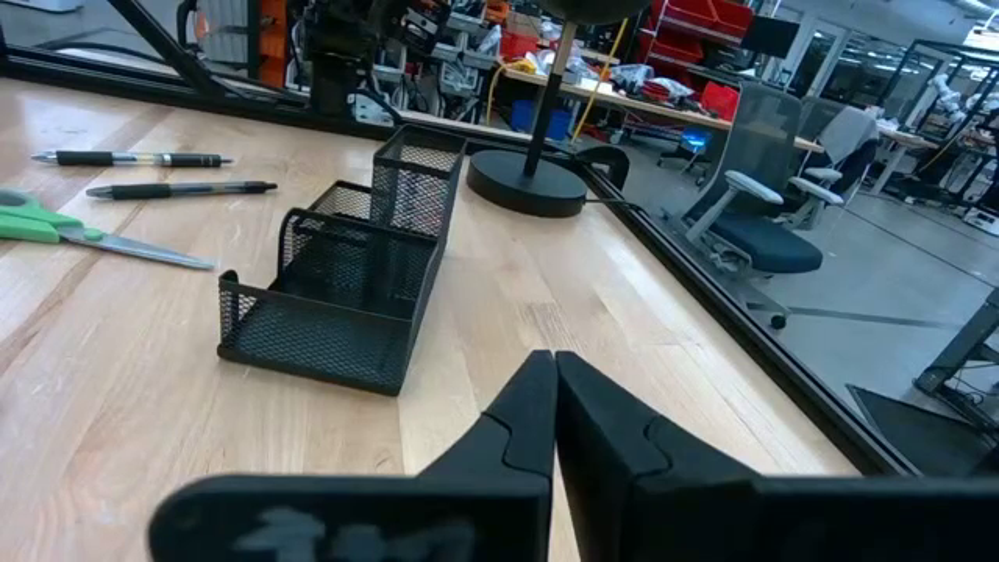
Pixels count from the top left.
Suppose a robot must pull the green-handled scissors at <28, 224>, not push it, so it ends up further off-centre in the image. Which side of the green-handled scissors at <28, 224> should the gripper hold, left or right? Left
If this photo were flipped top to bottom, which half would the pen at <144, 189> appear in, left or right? Left
